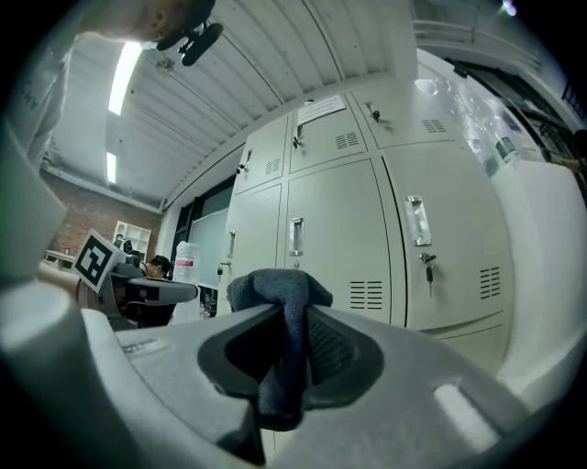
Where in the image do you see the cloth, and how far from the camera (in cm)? x=293, y=297, 10cm
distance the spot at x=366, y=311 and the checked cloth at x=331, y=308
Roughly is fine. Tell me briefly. I don't see a checked cloth.
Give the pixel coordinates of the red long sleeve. I can't find the red long sleeve in this picture.
